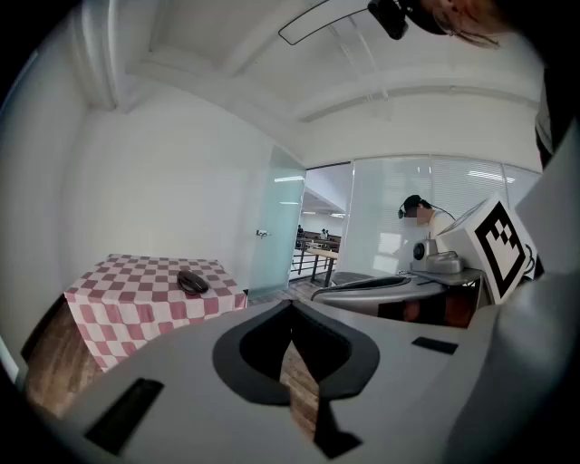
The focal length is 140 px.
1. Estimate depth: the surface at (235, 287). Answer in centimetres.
Its depth is about 66.6 centimetres.
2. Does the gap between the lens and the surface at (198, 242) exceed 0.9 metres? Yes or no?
yes
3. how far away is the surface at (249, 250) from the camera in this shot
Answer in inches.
75.3 inches, roughly.
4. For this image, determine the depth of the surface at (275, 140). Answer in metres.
Roughly 2.081 metres.
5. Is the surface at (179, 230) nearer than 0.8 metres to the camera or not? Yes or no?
no
